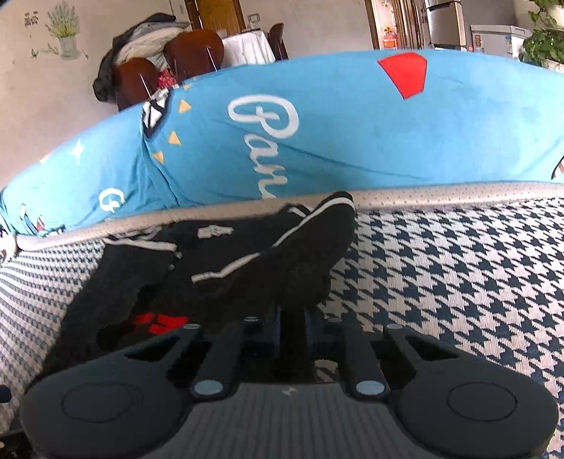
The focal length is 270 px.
depth from camera for the surface at (x=122, y=51)
(Unit: m) approximately 1.137 m
Does the surface at (x=357, y=366) sit beyond the 0.025 m mark from the camera? yes
the depth at the surface at (x=418, y=223)? (Unit: m) approximately 0.253 m
From the surface at (x=197, y=248), how far is the surface at (x=413, y=310)? (Unit: m) approximately 0.221 m
What distance is the surface at (x=201, y=53) from the camera at? (Unit: m) approximately 1.259 m
From the camera's point of view, how much farther is the surface at (x=353, y=273) than the surface at (x=413, y=310)? (Unit: m) approximately 0.042 m
